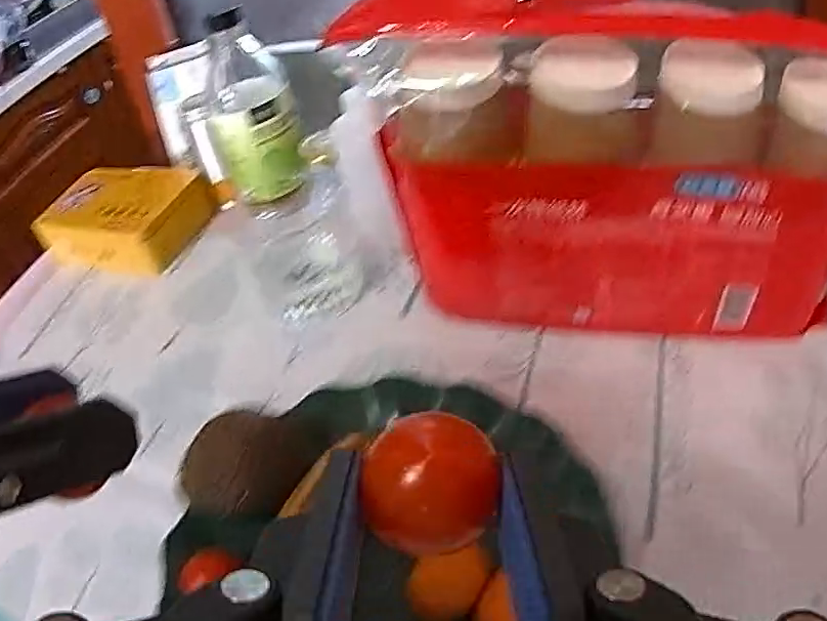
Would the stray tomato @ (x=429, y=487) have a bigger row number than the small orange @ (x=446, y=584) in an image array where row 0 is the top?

no

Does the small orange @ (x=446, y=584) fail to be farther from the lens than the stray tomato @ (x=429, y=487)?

no

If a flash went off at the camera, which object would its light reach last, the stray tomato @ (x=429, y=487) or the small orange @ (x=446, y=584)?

the small orange

